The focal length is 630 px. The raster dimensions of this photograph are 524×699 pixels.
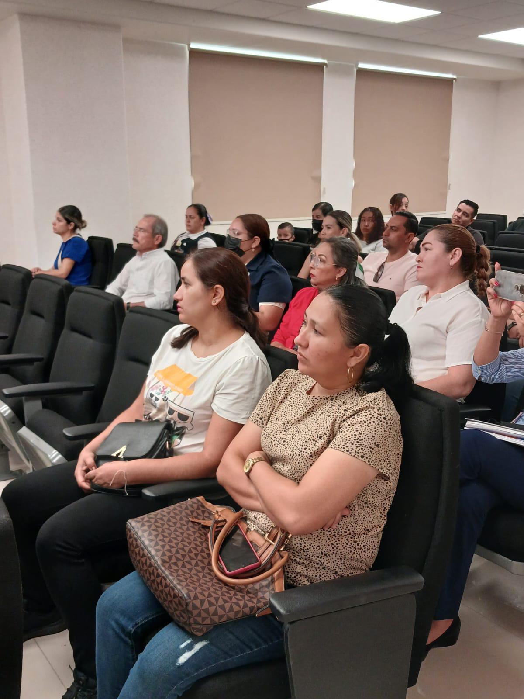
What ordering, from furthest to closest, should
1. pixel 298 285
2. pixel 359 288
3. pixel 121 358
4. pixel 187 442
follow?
1. pixel 298 285
2. pixel 121 358
3. pixel 187 442
4. pixel 359 288

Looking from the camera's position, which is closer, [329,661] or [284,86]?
[329,661]

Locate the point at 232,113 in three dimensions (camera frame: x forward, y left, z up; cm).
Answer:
(721, 34, 269)

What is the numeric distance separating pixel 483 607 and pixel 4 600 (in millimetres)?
1626

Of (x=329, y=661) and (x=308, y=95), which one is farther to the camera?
(x=308, y=95)

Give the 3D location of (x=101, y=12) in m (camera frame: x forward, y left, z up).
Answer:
(5.30, 1.35, 2.82)

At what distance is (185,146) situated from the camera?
271 inches

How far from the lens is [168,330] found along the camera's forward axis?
6.70 ft

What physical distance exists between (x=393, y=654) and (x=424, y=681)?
2.05 ft

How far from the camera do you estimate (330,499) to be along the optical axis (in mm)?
1203

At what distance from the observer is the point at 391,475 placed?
123cm

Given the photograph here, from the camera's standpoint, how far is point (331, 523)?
123 cm

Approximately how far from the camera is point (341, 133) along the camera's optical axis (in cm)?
820

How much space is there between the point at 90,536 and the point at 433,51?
25.7 ft

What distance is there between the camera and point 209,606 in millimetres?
1163

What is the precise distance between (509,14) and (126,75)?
3.79 m

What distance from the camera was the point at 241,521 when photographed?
4.61 feet

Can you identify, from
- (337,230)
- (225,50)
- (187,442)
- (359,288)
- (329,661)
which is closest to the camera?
(329,661)

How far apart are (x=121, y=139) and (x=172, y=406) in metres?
4.72

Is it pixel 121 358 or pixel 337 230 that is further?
pixel 337 230

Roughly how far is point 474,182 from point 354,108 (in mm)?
3131

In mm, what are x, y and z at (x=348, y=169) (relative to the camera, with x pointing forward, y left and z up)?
(8375, -1148, 2386)

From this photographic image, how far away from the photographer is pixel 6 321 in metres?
3.32
